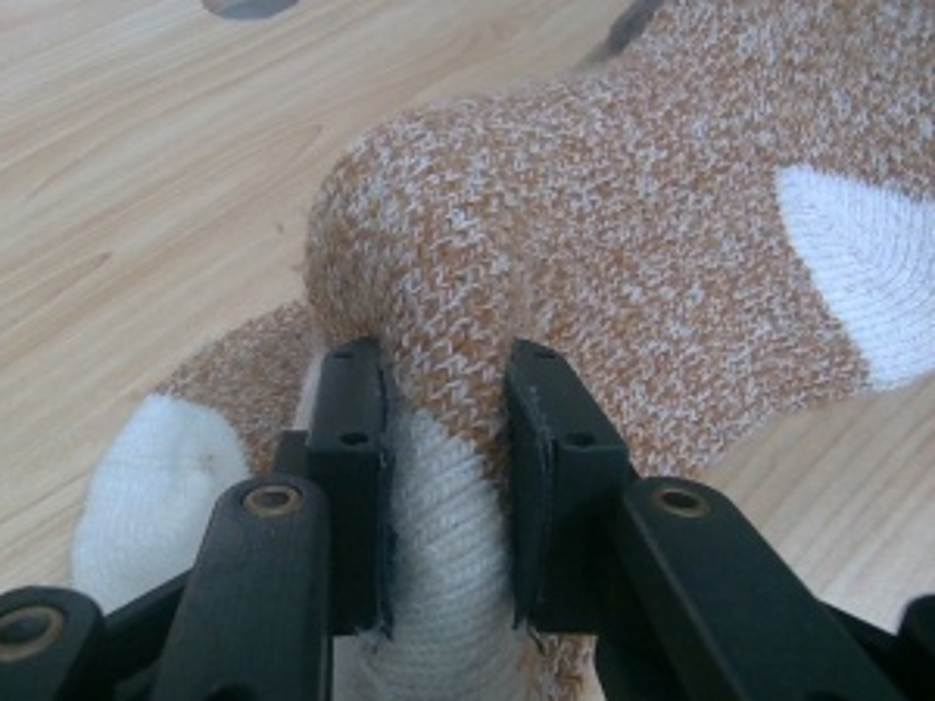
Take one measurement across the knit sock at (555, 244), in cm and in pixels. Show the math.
Real size ≈ 8.5 cm
Edge pixels: (423, 110), (742, 434)
Size in pixels = √((742 - 423)² + (434 - 110)²) = 455 px
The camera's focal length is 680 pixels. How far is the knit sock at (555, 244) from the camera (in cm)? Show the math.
Depth = focal length × real size / size in pixels = 680 × 8.5 / 455 = 12.7 cm
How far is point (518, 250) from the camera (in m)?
0.106
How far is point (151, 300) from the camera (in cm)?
22.8
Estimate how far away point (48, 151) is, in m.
0.270
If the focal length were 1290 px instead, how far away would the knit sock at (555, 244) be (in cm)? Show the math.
Depth = focal length × real size / size in pixels = 1290 × 8.5 / 455 = 24.1 cm
